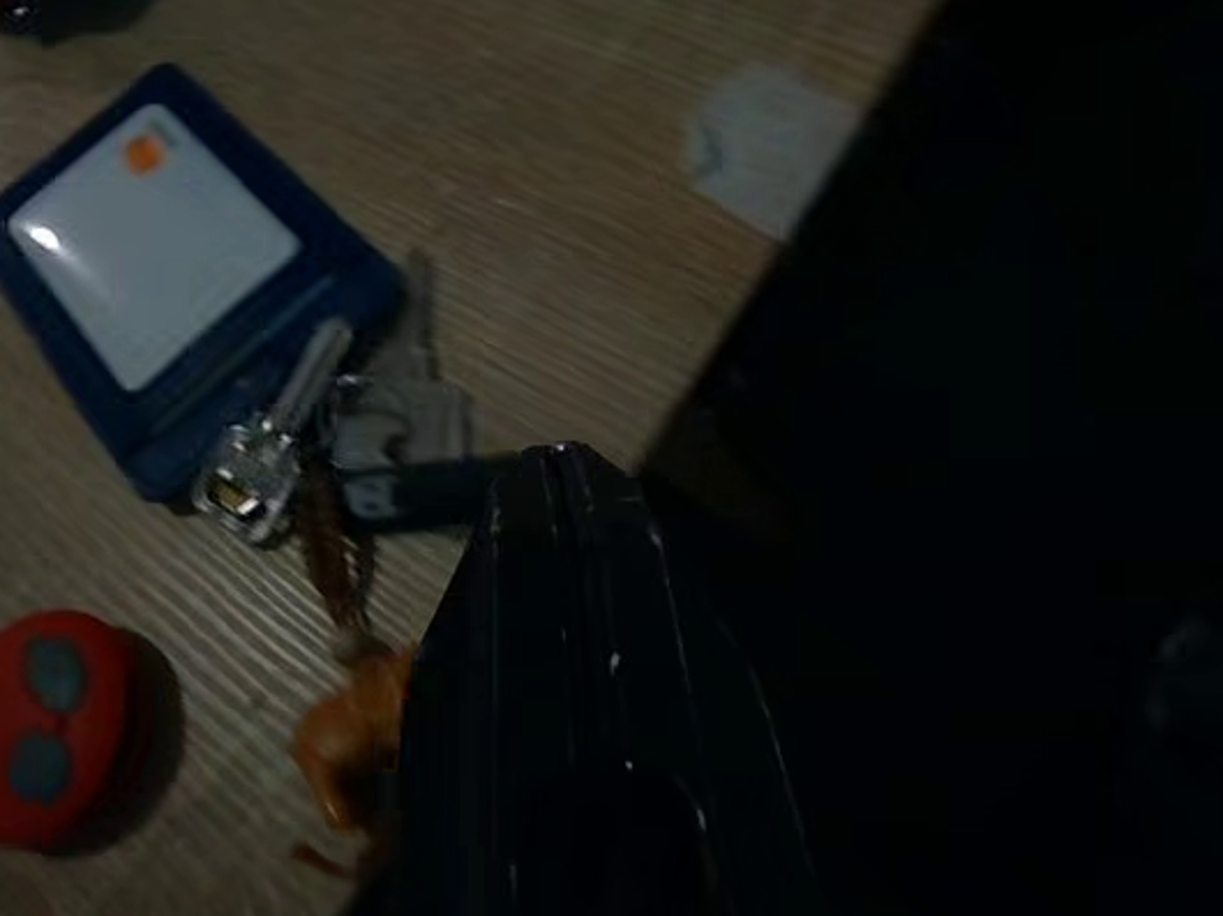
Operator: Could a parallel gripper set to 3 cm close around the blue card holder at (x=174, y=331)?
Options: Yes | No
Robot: No
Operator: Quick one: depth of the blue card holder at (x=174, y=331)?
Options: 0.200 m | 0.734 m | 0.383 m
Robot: 0.200 m
